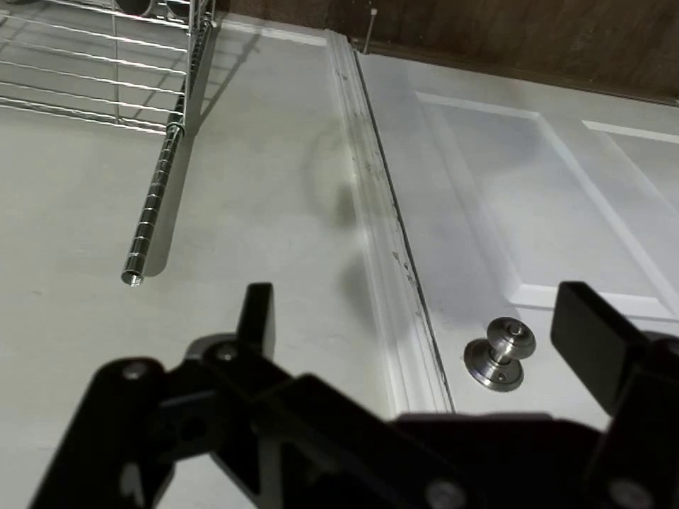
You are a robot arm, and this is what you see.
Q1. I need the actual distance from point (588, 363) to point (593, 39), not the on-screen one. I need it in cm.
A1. 150.2 cm.

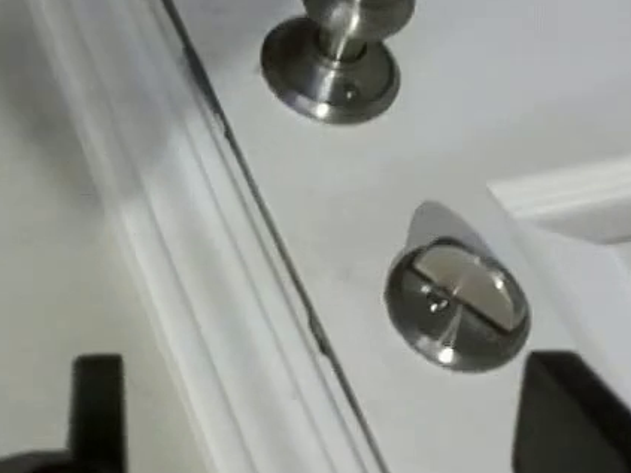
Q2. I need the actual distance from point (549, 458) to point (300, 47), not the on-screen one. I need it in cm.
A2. 41.3 cm.

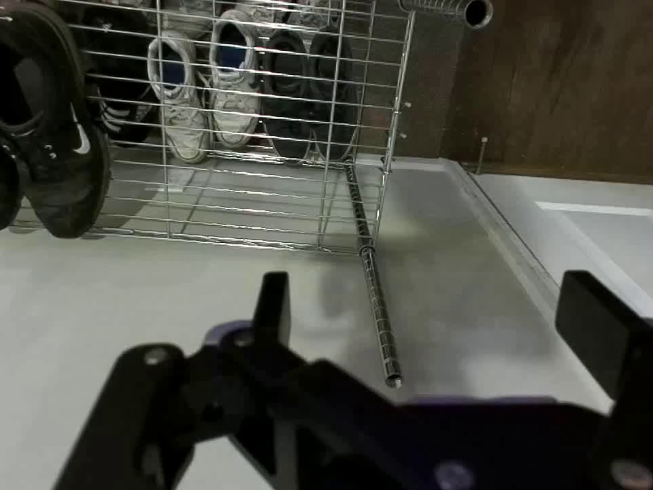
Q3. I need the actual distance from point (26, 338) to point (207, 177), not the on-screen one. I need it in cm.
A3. 59.5 cm.

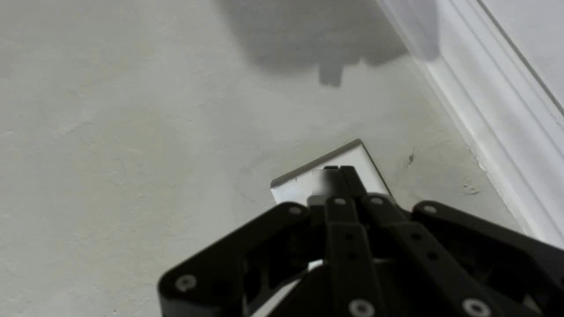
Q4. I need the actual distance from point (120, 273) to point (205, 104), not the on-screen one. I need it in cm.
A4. 16.3 cm.

